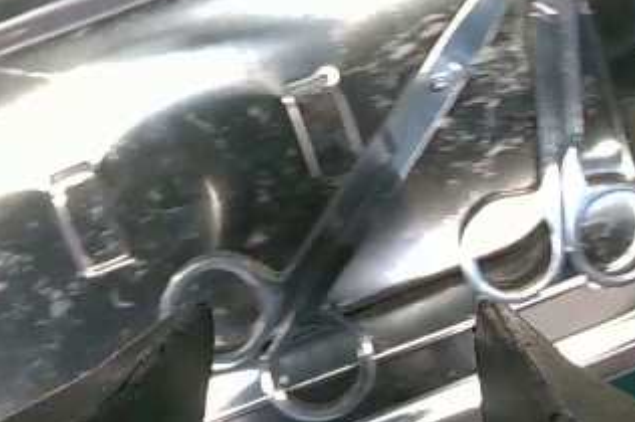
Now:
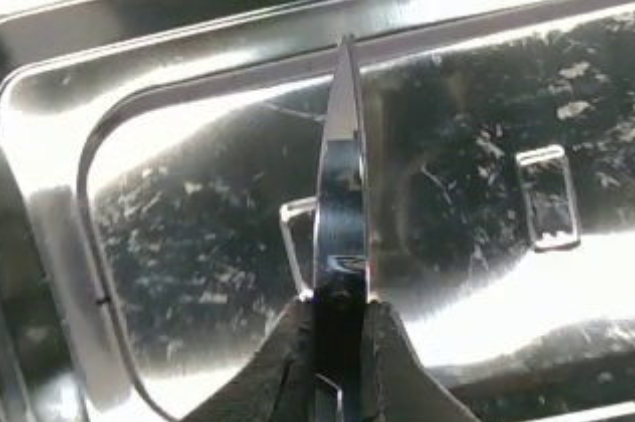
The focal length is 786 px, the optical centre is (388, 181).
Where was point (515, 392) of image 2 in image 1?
[330, 336]
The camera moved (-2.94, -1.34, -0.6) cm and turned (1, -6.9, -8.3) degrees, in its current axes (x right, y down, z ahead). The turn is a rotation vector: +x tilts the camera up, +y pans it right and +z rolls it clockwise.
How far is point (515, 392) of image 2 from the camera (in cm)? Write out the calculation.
Match in image 1: (330, 336)
Lens distortion: small
With the camera's turn undone = (330, 336) rotated by (-1, 6.9, 8.3) degrees = (402, 347)
Disparity in x = 402 - 515 = -113 px
Pixels from centre = 402 - 388 = 14 px
Depth = (focal length * move right - pixels from centre * move ahead) / disparity = (786 * (-2.94) - 14 * (-0.6)) / (-113) = (-2310.84 - (-8.4)) / (-113) = -2302.44 / (-113) = 20.4 cm
